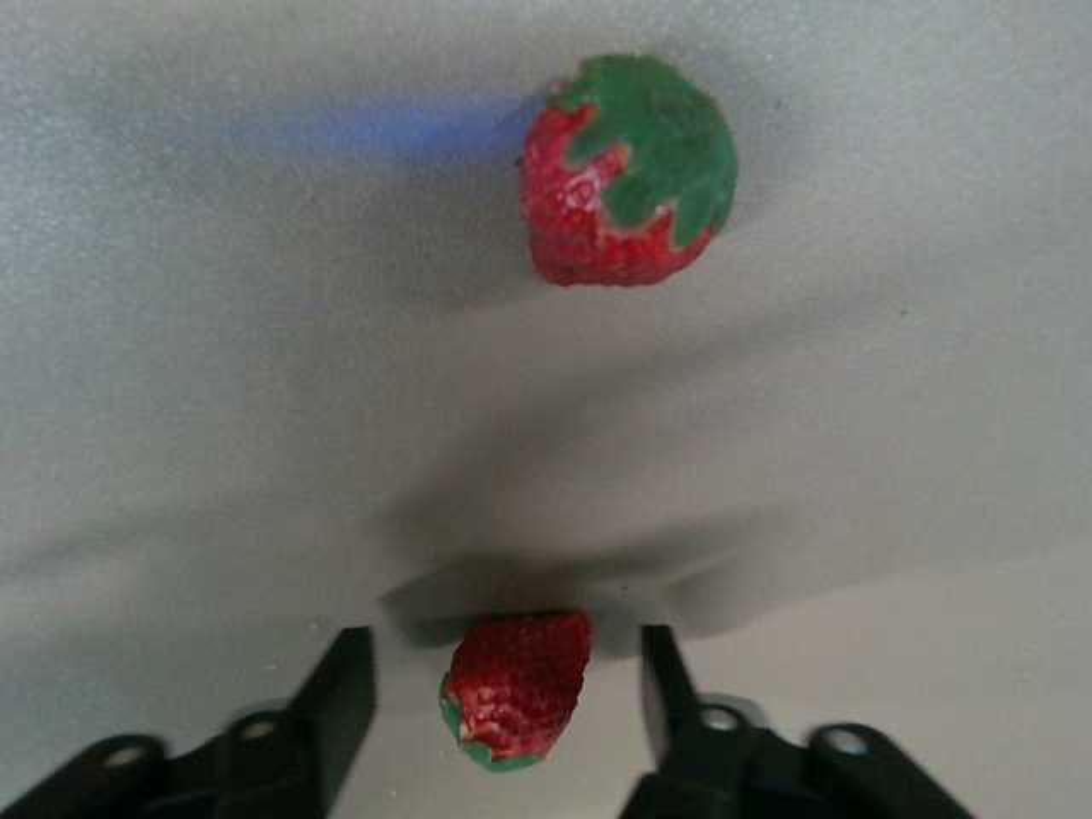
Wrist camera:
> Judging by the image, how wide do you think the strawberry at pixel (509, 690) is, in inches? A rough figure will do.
1 inch
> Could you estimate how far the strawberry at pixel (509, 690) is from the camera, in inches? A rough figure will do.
6 inches
